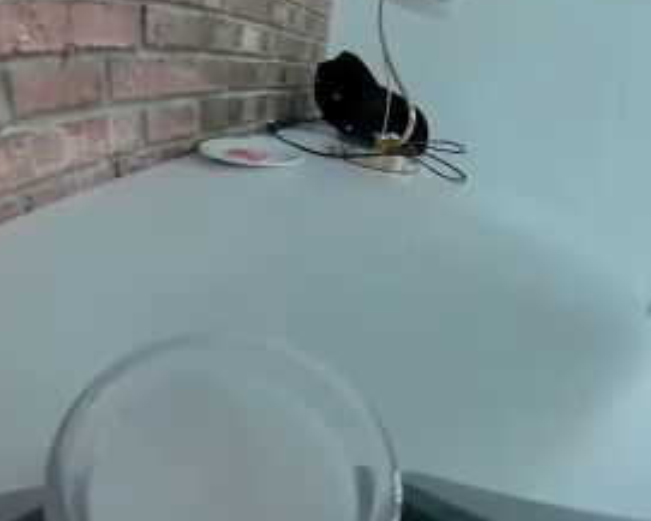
Which has the larger depth value, the spot at x=383, y=140 or the spot at x=142, y=56?
Answer:
spot at x=383, y=140
Which has the larger depth value, the spot at x=541, y=462 or the spot at x=205, y=171?
Answer:
spot at x=205, y=171
Which has the larger depth value, the spot at x=402, y=267 or the spot at x=104, y=313?
Answer:
spot at x=402, y=267
